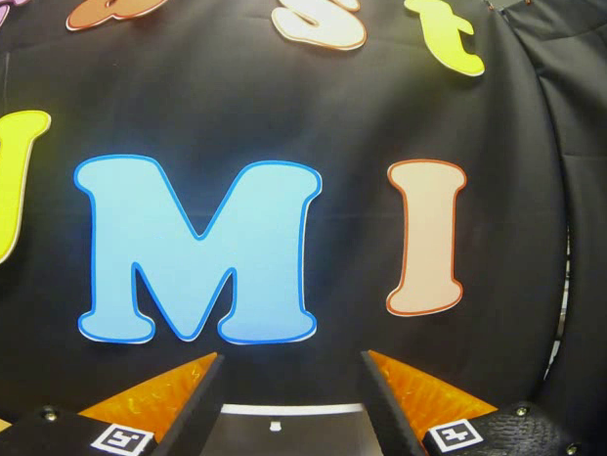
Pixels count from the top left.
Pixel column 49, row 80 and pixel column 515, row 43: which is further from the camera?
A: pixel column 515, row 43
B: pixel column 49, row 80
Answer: A
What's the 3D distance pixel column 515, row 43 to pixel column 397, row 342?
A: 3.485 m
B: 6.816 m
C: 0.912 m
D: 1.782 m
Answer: C
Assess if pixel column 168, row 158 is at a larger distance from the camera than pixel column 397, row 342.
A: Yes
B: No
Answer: B
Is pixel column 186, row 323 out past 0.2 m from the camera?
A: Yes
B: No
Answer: A
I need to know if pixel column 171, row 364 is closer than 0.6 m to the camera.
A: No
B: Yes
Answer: B
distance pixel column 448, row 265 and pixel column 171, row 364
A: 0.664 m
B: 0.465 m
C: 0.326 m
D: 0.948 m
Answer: B
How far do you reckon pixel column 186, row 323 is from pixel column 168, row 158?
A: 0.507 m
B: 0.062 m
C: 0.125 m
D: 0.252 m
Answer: D
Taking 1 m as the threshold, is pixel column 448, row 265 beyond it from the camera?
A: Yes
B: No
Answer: B
